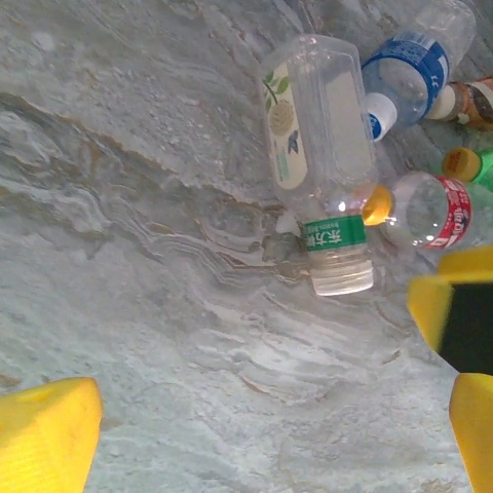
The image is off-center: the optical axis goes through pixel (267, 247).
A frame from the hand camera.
Measured from the gripper fingertips, where does the white-capped bottle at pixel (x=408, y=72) sit? Use m and the camera axes x right, y up, z forward, and give x, y, z.

(0.102, 0.163, 0.201)

Give the coordinates of the barcode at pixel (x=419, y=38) relative to where the fingertips meet when the gripper is closed, in m, camera axes x right, y up, z forward.

(0.115, 0.195, 0.214)

